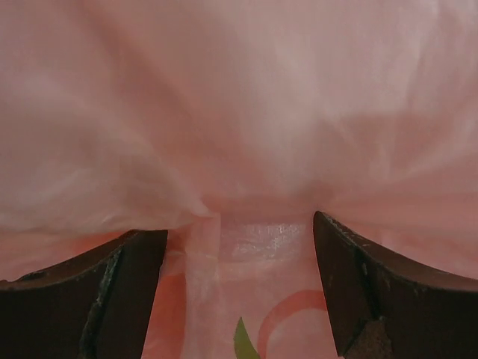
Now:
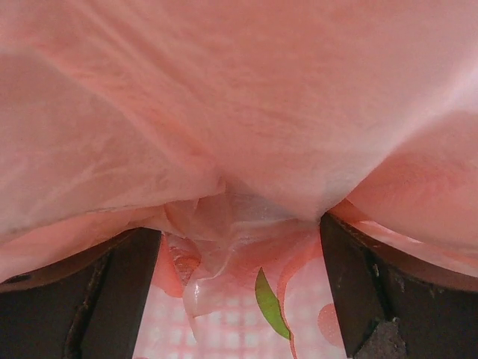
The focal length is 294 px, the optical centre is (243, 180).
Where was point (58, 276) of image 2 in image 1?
on the gripper
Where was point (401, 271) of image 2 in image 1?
on the gripper
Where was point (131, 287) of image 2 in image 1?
on the gripper
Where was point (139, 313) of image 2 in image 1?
on the gripper
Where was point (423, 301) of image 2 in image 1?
on the gripper
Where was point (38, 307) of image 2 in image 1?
on the gripper
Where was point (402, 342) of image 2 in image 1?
on the gripper
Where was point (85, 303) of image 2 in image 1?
on the gripper
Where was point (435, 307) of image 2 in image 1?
on the gripper
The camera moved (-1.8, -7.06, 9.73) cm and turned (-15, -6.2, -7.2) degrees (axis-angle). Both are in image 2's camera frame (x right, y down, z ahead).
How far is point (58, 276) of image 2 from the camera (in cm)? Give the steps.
Same point in image 1: it moves with the camera, so can't triangulate
Estimated depth: about 7.1 cm
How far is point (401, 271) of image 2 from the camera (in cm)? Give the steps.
Same point in image 1: it moves with the camera, so can't triangulate
Estimated depth: about 7.5 cm
